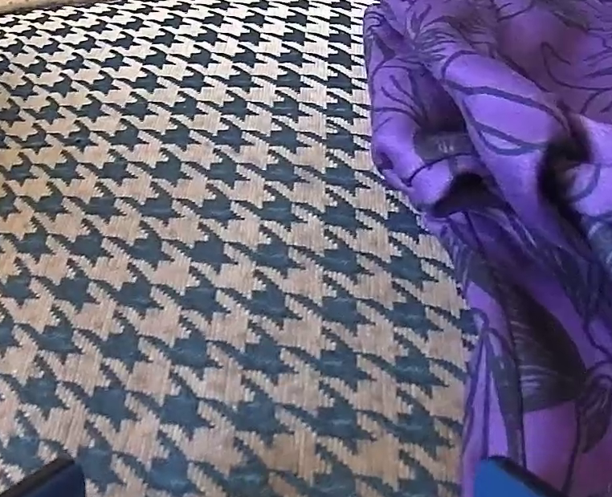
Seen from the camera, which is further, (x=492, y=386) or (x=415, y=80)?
(x=415, y=80)

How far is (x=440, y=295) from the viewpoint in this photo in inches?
8.28

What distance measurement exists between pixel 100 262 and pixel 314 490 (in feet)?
0.387

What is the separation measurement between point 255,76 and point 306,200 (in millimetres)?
91

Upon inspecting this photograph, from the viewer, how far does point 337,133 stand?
0.265 m

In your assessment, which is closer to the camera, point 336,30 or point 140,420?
point 140,420

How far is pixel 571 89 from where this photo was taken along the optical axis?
217 mm

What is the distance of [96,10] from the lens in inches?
14.24

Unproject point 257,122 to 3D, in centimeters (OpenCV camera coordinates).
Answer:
(-2.2, -5.8, 27.0)

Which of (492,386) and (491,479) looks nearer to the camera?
(491,479)

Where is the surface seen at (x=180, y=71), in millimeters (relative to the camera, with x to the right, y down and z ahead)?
(-64, -94, 300)

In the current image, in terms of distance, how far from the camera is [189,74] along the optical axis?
29.7 cm

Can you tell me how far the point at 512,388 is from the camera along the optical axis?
0.165m

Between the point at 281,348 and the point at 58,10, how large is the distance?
1.029ft

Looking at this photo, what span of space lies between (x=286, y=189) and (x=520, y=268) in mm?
97

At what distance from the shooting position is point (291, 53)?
30.8 centimetres

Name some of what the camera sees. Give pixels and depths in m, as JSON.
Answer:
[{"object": "houndstooth cover", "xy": [138, 269], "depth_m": 0.216}]

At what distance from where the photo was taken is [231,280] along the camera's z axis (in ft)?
0.697
